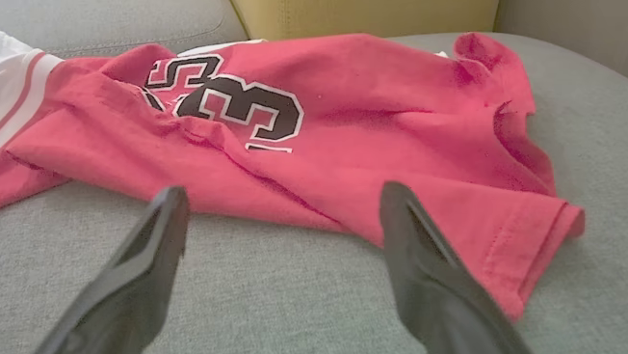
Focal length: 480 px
Operator: Which lies at a shorter distance from the camera: the garment at (315, 132) or pixel (91, 318)?
(1) the garment at (315, 132) (2) pixel (91, 318)
Robot: (2)
Operator: camera to pixel (582, 160) distance pls
(1) 58 centimetres (2) 29 centimetres (3) 115 centimetres (4) 227 centimetres
Robot: (2)
Operator: Find which of pixel (60, 39) and pixel (499, 342) lies farther from the camera.
(1) pixel (60, 39) (2) pixel (499, 342)
Robot: (1)
Operator: Tell me the distance from the viewpoint to pixel (50, 162).
(1) 24 centimetres (2) 12 centimetres (3) 49 centimetres
Robot: (1)
Operator: At what distance from the camera does pixel (346, 265) appear?
(1) 9 centimetres (2) 14 centimetres (3) 22 centimetres
Robot: (3)
Operator: I want to know how far pixel (140, 11) is from the camera.
(1) 13 centimetres (2) 60 centimetres (3) 28 centimetres
Robot: (2)
